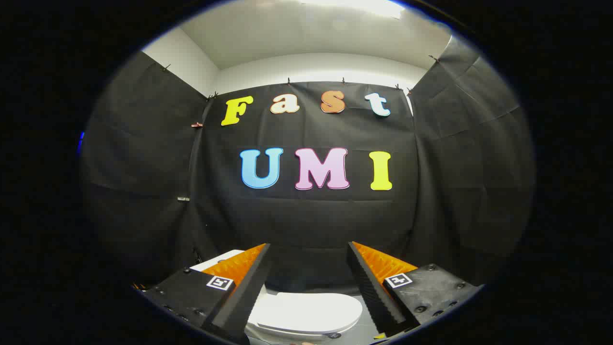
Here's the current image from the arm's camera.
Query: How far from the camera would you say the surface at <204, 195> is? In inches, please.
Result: 40.8 in
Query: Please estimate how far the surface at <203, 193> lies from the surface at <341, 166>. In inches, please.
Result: 41.8 in
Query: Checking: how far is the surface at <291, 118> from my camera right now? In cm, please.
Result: 121.6 cm
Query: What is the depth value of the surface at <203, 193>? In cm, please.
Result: 104.0 cm
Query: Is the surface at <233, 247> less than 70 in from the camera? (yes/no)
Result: yes
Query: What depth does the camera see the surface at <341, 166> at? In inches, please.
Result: 40.5 in
